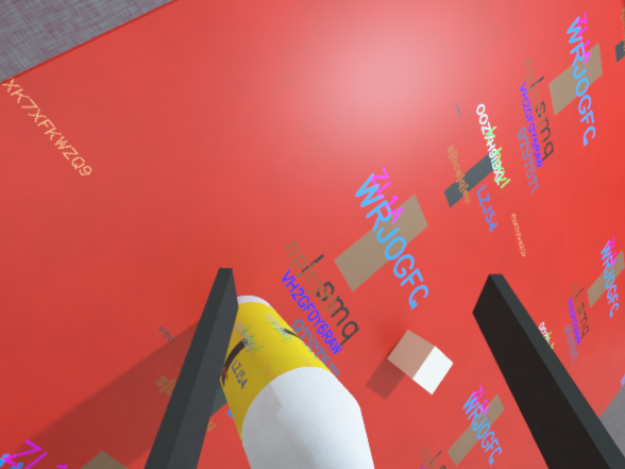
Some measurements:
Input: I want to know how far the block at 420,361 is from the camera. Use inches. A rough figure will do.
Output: roughly 13 inches
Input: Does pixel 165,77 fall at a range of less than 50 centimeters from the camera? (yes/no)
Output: yes
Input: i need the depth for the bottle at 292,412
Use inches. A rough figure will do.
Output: roughly 6 inches
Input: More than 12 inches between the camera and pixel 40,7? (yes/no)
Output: yes
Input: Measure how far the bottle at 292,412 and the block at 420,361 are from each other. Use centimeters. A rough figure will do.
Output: roughly 22 centimeters
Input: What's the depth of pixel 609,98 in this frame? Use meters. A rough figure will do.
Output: roughly 0.45 meters
